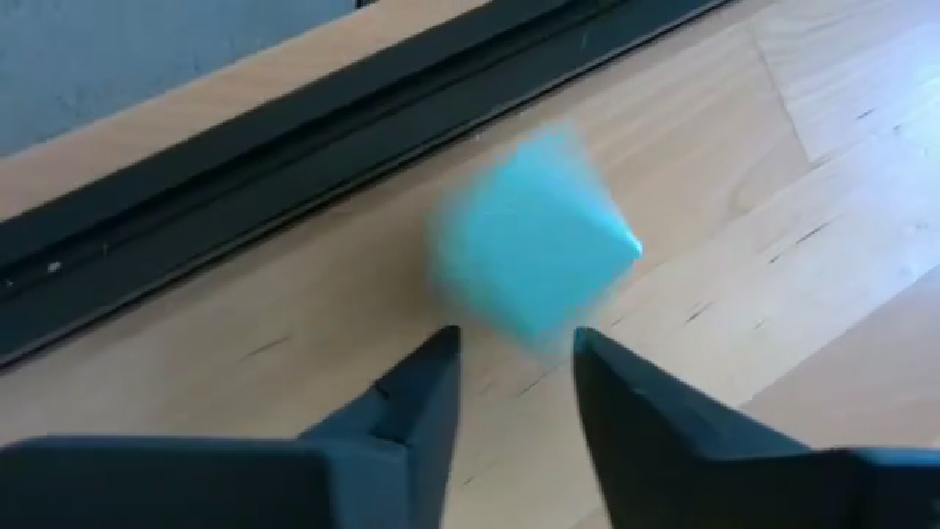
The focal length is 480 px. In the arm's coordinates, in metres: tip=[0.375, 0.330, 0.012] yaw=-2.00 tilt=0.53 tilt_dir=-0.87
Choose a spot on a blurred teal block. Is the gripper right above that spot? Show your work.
Blurred teal block: at (536, 252)
Where the gripper would land: (510, 352)
Offset right in the image ≈ -0.002 m
Offset up in the image ≈ 0.020 m
Image right, in the arm's axes = (cos(yaw), sin(yaw)) = (cos(-2.00), sin(-2.00)) = (-0.416, -0.909)
Image up, in the arm's axes = (-sin(yaw), cos(yaw)) = (0.909, -0.416)
Move = offset right · image right + offset up · image up = -0.002 · (-0.416, -0.909) + 0.020 · (0.909, -0.416) = (0.019, -0.007) m
Target = tip + move = (0.375, 0.330) + (0.019, -0.007) = (0.394, 0.323) m
Distance to move = √(0.019² + (-0.007)²) = 0.02025 m
Lined up (within 0.02 m)? 0.02025 ≥ 0.02, so no
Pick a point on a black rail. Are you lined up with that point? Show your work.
Black rail: at (294, 162)
Where the gripper would land: (510, 352)
Offset right in the image ≈ -0.049 m
Offset up in the image ≈ 0.038 m
Image right, in the arm's axes = (cos(yaw), sin(yaw)) = (cos(-2.00), sin(-2.00)) = (-0.416, -0.909)
Image up, in the arm's axes = (-sin(yaw), cos(yaw)) = (0.909, -0.416)
Move = offset right · image right + offset up · image up = -0.049 · (-0.416, -0.909) + 0.038 · (0.909, -0.416) = (0.055, 0.029) m
Target = tip + move = (0.375, 0.330) + (0.055, 0.029) = (0.430, 0.359) m
Distance to move = √(0.055² + 0.029²) = 0.062 m
Lined up (within 0.02 m)? 0.062 ≥ 0.02, so no
